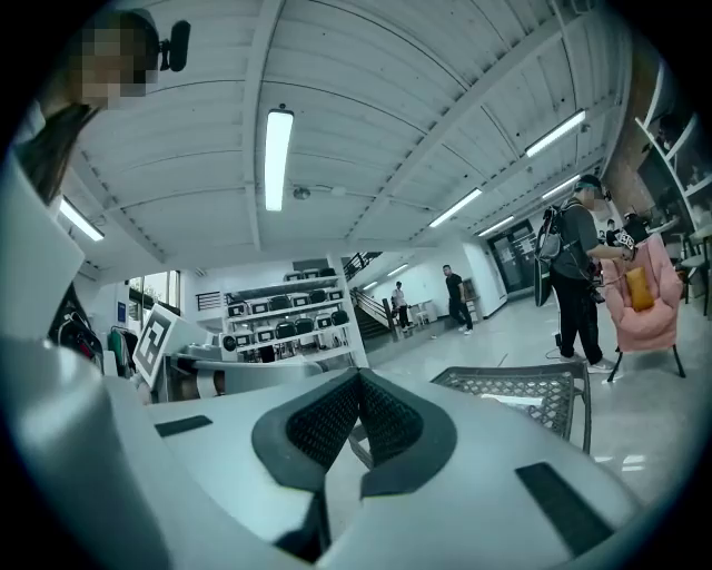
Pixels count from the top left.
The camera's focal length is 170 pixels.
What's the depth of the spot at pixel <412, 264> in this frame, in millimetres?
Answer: 5768 millimetres
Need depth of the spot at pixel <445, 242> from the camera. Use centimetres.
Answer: 500.0 centimetres
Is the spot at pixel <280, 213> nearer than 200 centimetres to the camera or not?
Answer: No
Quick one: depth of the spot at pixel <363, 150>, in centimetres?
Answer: 179.1 centimetres
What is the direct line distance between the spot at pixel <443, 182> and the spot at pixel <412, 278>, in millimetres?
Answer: 3662 millimetres
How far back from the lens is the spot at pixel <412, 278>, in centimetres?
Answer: 584.7 centimetres
